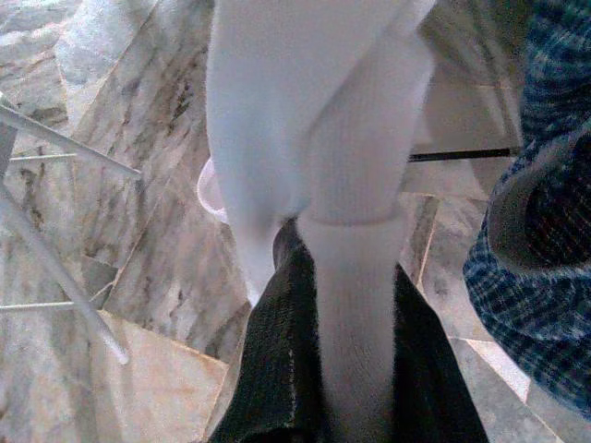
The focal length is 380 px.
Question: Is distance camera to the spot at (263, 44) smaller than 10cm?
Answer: Yes.

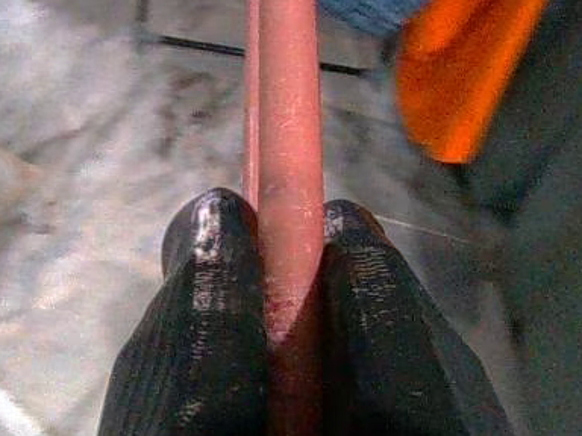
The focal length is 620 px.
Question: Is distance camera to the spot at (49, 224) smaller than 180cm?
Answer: Yes.

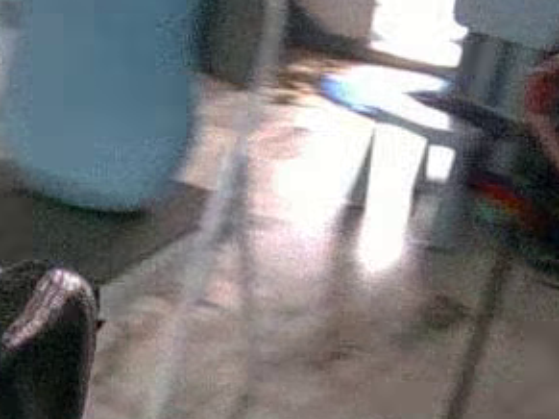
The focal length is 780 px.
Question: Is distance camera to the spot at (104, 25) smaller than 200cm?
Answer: Yes.

